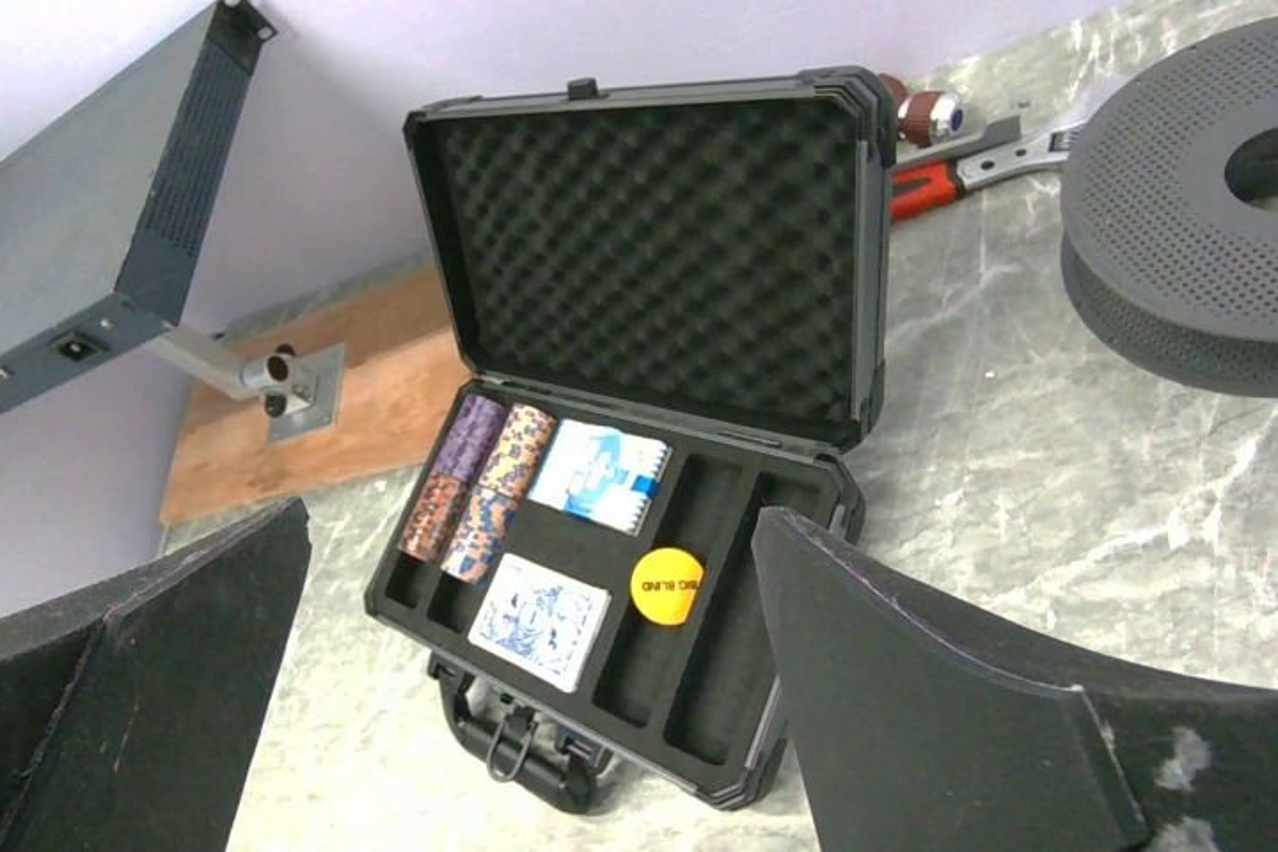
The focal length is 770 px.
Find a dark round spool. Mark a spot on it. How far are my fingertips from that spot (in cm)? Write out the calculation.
Where the fingertips would meet: pixel (527, 519), depth: about 14.9 cm
Dark round spool: pixel (1177, 247), depth: about 39.7 cm
Forward = object depth - fingertip depth = 39.7 - 14.9 = 24.8 cm
Right of the fingertips: about 33.0 cm
Down from the fingertips: about -11.0 cm
Total distance = sqrt(forward^2 + right^2 + down^2) = sqrt(24.8^2 + 33.0^2 + (-11.0)^2) = 42.7 cm
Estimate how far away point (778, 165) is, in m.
0.416
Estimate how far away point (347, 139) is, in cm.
70.7
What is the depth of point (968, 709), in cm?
7.1
